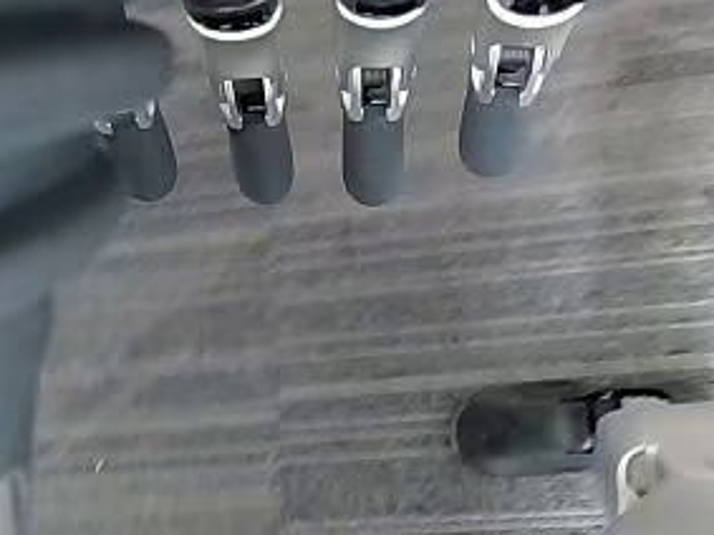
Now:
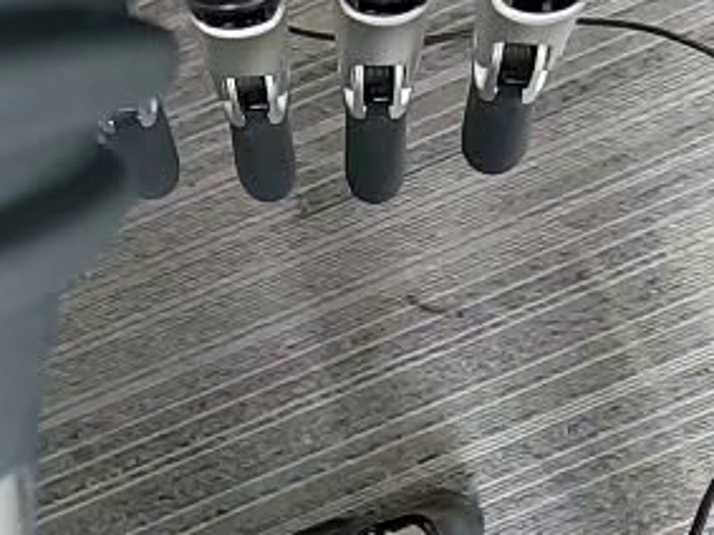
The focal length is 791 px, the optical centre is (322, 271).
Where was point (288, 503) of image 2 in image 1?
[522, 352]
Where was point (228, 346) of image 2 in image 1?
[508, 191]
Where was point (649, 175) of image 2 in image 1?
out of view
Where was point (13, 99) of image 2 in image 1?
on the gripper
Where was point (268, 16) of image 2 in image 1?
on the gripper
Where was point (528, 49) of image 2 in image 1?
on the gripper
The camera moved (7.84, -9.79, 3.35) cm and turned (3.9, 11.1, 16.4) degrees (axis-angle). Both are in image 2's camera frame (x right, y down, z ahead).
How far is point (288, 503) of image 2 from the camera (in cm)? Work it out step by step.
In image 1: (522, 352)
Lens distortion: small
Without the rotation = (522, 352) rotated by (-3.9, -11.1, -16.4) degrees = (389, 366)
Shift in y = 366 - 503 = -137 px
Pixels from centre = 366 - 271 = 95 px
Depth = (focal length * move down - pixels from centre * move ahead) / shift = (791 * (-9.79) - 95 * 3.35) / (-137) = (-7743.89 - 318.25) / (-137) = -8062.14 / (-137) = 58.8 cm
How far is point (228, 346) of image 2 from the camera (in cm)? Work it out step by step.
In image 1: (508, 191)
Lens distortion: small
Without the rotation = (508, 191) rotated by (-3.9, -11.1, -16.4) degrees = (331, 219)
Shift in y = 219 - 346 = -127 px
Pixels from centre = 219 - 271 = -52 px
Depth = (focal length * move down - pixels from centre * move ahead) / shift = (791 * (-9.79) - (-52) * 3.35) / (-127) = (-7743.89 - (-174.2)) / (-127) = -7569.69 / (-127) = 59.6 cm
